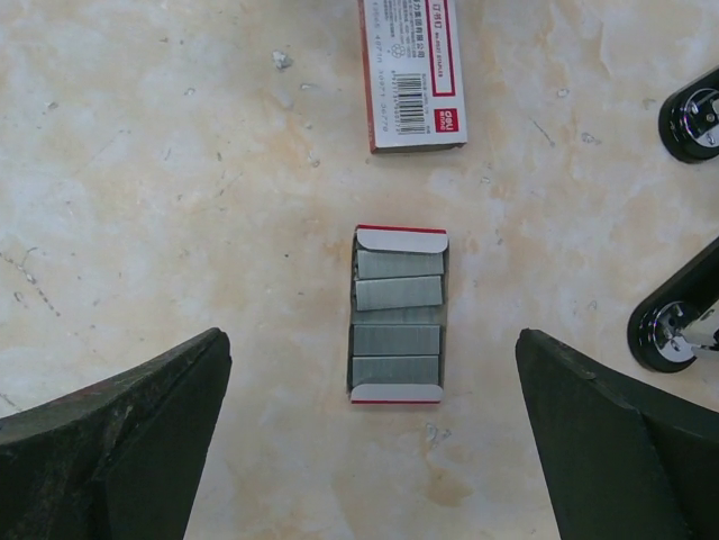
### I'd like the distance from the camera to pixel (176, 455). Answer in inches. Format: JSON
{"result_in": 4.5}

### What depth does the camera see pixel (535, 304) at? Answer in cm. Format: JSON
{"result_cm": 21.7}

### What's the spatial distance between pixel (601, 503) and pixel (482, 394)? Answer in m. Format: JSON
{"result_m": 0.122}

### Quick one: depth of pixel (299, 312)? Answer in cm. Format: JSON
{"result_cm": 20.3}

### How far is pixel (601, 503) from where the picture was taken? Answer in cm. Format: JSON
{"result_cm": 9.1}

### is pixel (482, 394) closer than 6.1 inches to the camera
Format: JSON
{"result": false}

